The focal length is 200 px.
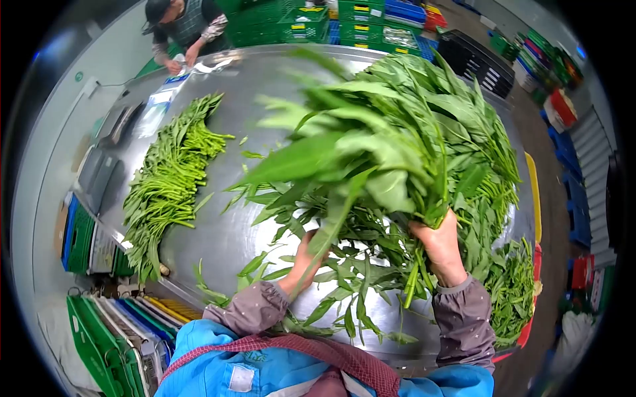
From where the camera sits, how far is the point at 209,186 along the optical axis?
1.948ft

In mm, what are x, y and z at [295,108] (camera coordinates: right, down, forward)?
(-20, -116, 229)

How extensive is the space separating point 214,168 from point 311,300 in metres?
0.500

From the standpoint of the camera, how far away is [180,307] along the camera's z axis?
3.442 feet

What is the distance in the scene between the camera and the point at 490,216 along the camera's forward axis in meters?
0.352

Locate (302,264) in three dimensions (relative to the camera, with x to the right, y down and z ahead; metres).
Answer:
(-0.017, 0.117, 0.374)

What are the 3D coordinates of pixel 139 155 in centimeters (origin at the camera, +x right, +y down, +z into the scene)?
(-84.8, -23.7, 71.2)

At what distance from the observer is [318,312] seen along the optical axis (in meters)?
0.443

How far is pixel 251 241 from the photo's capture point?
0.520m

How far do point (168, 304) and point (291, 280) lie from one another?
1.265m

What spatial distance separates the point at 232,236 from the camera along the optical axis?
1.734 feet

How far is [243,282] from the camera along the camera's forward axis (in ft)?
1.593

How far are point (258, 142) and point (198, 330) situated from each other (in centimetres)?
55.9

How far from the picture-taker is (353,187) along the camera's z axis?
0.161 metres

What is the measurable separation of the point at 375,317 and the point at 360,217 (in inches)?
10.21

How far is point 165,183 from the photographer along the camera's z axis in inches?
19.82

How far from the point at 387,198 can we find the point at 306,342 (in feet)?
0.862

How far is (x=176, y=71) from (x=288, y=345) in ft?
4.372
